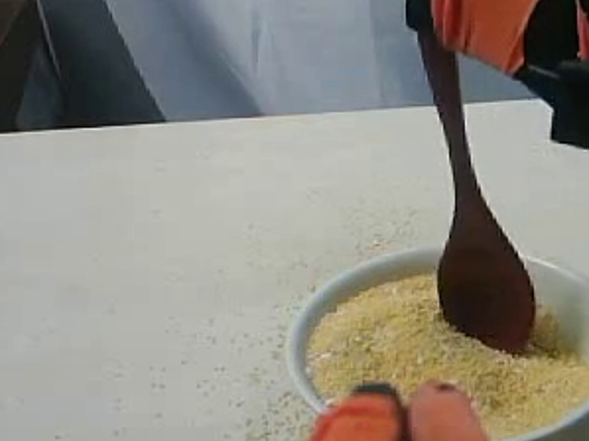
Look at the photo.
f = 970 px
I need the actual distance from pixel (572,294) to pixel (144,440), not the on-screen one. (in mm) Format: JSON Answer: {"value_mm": 200}
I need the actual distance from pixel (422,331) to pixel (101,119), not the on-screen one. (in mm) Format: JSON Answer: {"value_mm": 875}
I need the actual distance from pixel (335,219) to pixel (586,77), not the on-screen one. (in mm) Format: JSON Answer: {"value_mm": 346}
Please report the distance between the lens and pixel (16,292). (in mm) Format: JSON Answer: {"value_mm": 576}
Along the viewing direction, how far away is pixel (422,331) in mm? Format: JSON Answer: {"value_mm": 422}
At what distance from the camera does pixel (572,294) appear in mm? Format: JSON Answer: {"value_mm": 410}
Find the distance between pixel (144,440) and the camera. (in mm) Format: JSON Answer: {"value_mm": 446}
